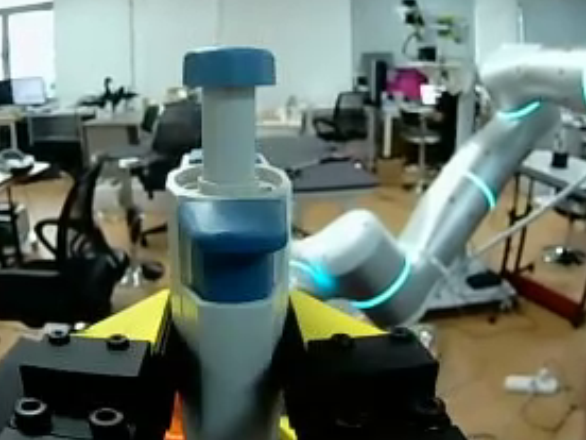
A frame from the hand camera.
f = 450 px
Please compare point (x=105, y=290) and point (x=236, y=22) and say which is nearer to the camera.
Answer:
I'd say point (x=105, y=290).
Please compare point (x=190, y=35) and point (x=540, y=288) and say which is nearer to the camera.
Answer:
I'd say point (x=540, y=288).
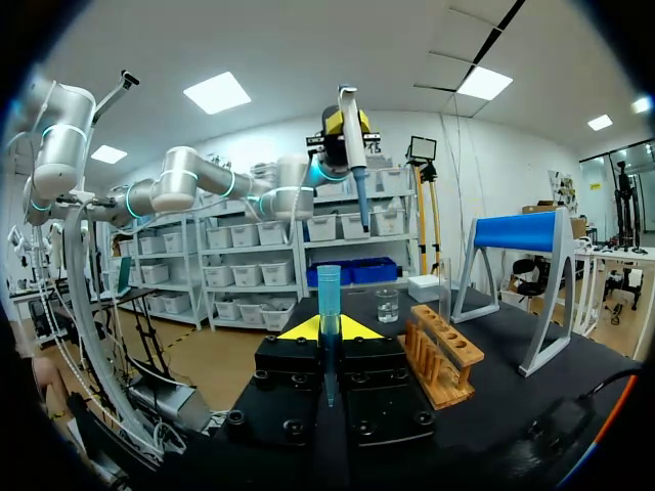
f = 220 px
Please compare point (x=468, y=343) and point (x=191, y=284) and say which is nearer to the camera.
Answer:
I'd say point (x=468, y=343).
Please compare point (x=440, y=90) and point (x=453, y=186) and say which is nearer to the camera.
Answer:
I'd say point (x=440, y=90).
